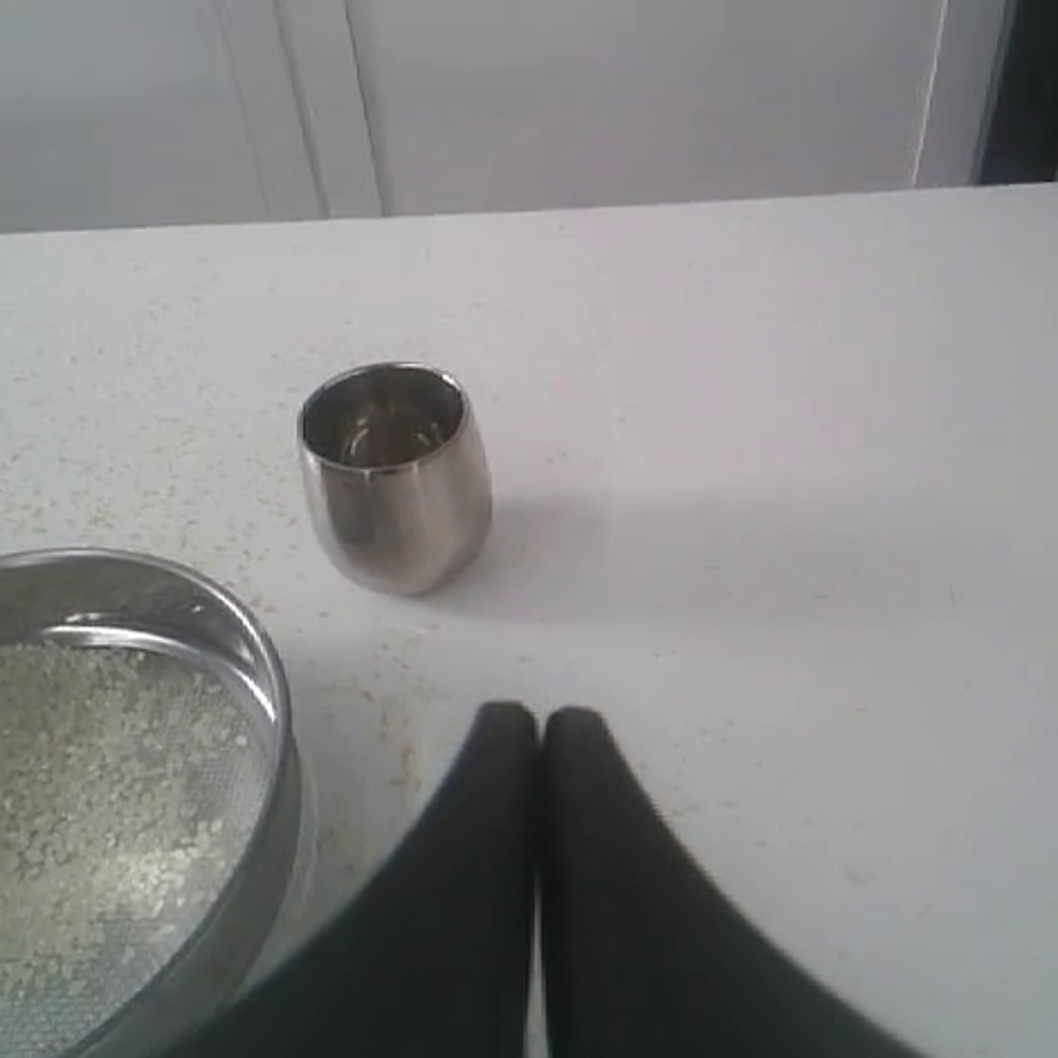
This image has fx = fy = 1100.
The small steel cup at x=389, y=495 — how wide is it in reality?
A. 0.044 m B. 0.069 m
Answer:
B
